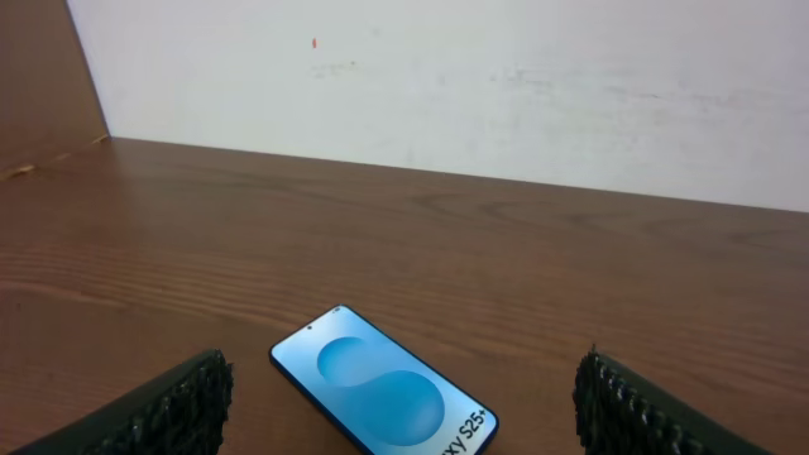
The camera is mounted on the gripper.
**Question:** Where does the phone sit, left or right, with respect to the gripper?
**Answer:** left

**Question:** how far forward along the gripper's pointing direction is the phone relative to the finger tips
I need it in inches.
**Answer:** roughly 4.9 inches

